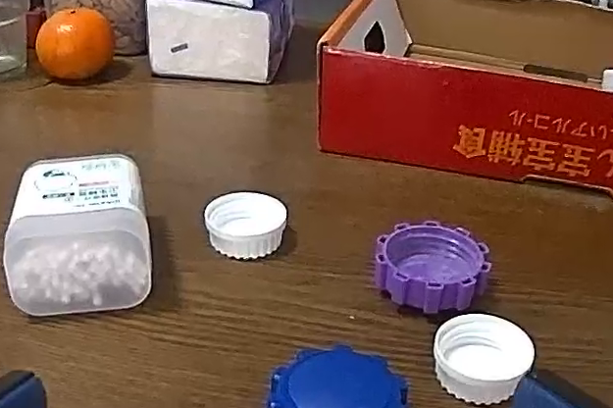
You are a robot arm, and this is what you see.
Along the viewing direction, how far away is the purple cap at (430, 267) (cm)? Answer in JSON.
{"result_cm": 34.2}
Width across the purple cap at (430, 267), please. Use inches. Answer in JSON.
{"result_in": 2.1}
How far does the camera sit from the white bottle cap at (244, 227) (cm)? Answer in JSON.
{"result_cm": 36.7}
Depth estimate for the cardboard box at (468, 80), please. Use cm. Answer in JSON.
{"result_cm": 41.4}
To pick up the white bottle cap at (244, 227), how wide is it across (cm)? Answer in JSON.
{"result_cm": 4.0}
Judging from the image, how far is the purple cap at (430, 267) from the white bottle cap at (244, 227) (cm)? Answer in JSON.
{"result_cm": 9.4}
